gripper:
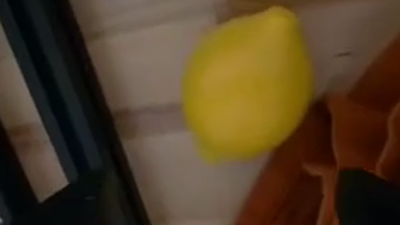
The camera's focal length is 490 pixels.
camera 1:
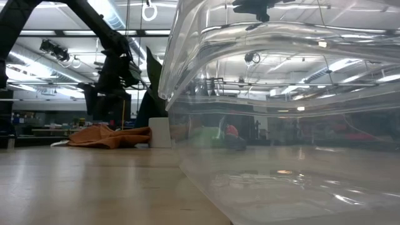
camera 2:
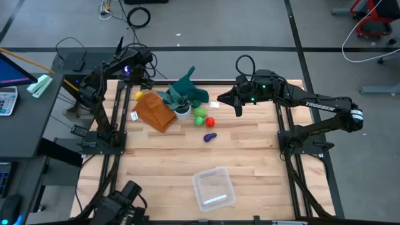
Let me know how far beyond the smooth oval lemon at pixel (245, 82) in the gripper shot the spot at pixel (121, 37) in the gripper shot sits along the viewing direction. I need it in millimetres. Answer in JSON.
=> {"estimate_mm": 40}
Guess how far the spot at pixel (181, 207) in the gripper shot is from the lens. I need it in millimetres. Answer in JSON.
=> {"estimate_mm": 218}
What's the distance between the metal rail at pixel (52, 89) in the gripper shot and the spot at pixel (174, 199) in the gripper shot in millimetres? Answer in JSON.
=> {"estimate_mm": 72}
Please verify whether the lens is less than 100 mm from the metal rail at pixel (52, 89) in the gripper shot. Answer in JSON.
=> {"estimate": false}
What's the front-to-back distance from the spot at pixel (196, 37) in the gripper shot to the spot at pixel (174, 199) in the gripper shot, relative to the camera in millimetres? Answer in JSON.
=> {"estimate_mm": 35}
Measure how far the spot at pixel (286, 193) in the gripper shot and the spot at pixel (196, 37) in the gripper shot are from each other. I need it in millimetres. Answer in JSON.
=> {"estimate_mm": 74}
